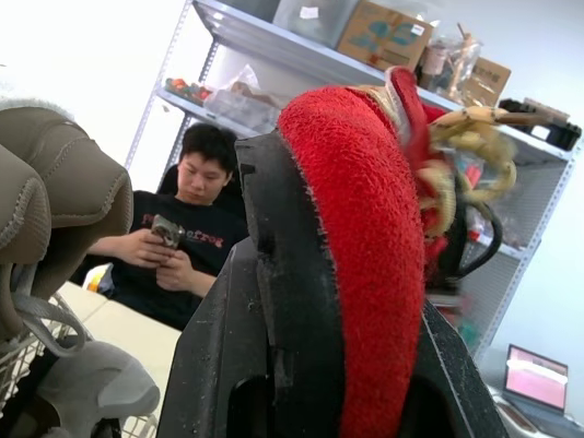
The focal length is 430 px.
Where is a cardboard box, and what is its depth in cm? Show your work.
Position in the image: (382, 37)
Edge pixels: (373, 65), (396, 12)
Apparent size = √((396 − 373)² + (65 − 12)²) = 58 px
Real size ≈ 19.1 cm
Distance = focal length × real size / apparent size = 430 × 19.1 / 58 = 141.6 cm
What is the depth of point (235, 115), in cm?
151.8
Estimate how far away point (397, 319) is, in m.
0.056
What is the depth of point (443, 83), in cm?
148.1
